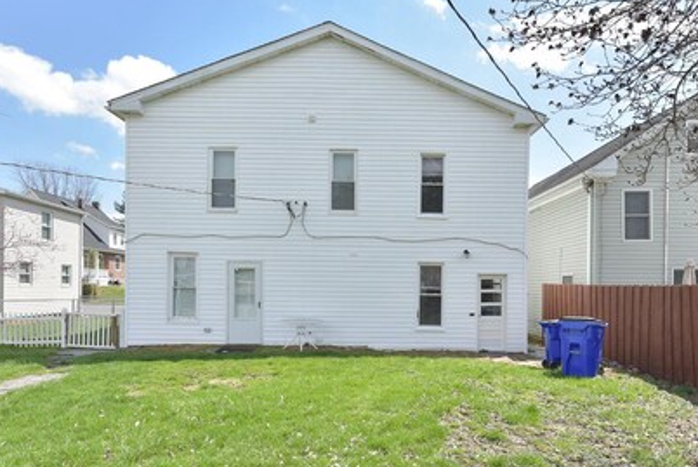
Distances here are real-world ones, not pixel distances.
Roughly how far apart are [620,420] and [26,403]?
742 cm

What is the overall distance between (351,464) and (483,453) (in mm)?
1237

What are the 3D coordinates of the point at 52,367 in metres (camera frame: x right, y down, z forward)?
(-5.71, 2.62, 9.65)

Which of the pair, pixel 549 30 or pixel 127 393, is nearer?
pixel 549 30

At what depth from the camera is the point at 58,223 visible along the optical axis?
79.7ft

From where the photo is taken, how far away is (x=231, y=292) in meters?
12.2

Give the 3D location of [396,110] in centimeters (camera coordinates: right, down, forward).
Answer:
(120, -296, 1247)

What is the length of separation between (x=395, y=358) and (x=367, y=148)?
518 cm

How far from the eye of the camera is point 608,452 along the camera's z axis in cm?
447

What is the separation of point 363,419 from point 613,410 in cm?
321

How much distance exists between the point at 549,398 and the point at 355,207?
22.8 feet

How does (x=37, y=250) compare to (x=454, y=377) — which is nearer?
(x=454, y=377)

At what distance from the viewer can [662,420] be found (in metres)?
5.59

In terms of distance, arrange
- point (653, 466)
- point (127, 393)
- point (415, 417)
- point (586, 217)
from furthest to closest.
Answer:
1. point (586, 217)
2. point (127, 393)
3. point (415, 417)
4. point (653, 466)

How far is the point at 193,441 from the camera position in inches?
190

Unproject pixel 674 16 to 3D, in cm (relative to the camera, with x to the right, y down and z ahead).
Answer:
(271, -178, 421)

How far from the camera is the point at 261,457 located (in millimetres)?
4375

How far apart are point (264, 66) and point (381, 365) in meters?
7.90

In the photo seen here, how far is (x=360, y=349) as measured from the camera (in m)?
11.6

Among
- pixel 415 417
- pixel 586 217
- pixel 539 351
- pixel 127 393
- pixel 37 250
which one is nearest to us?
pixel 415 417

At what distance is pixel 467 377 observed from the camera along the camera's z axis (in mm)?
7929

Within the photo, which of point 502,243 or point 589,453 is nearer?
point 589,453

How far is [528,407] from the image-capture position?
591 cm
